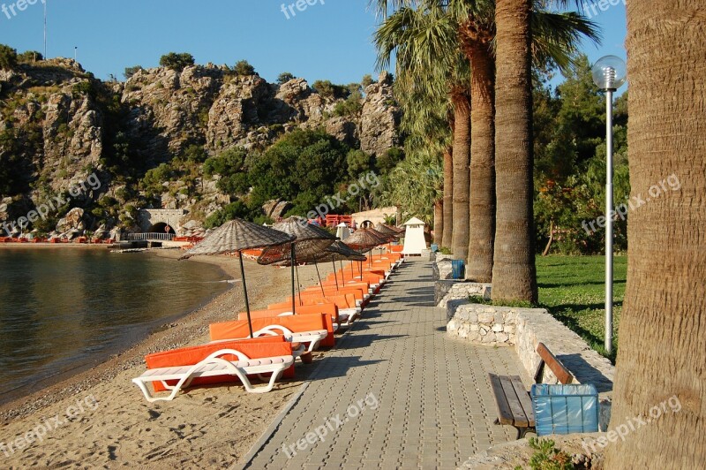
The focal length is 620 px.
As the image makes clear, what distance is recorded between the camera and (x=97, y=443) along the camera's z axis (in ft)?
21.9

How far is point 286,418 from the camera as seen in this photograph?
21.5 feet

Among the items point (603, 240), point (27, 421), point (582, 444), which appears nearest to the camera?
point (582, 444)

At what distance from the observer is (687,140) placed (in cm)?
301

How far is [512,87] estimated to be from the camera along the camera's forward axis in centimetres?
1034

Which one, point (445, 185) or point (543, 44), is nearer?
point (543, 44)

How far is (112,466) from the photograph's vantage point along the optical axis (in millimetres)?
5852

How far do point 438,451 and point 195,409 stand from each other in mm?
3393

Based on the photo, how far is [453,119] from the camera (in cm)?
2448

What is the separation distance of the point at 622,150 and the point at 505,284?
3422 centimetres

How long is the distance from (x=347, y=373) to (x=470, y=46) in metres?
8.63

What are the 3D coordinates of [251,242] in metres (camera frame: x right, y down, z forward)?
(-1.51, 0.11, 9.35)

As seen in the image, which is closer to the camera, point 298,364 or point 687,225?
point 687,225

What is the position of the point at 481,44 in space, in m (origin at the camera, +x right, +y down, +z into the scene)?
(2.87, -4.25, 13.97)

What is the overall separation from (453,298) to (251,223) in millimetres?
5424

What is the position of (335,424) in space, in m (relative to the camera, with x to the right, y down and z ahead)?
(-0.17, 1.89, 6.25)

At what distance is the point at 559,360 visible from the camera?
19.9 ft

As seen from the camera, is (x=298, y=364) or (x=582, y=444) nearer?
(x=582, y=444)

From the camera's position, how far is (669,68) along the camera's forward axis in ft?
10.1

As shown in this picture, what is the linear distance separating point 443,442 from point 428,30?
9.96 meters

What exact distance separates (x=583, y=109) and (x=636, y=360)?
46.8 meters

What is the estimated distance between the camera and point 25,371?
47.0 ft

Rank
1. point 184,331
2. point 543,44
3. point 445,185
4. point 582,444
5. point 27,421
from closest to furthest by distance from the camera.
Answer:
point 582,444, point 27,421, point 543,44, point 184,331, point 445,185
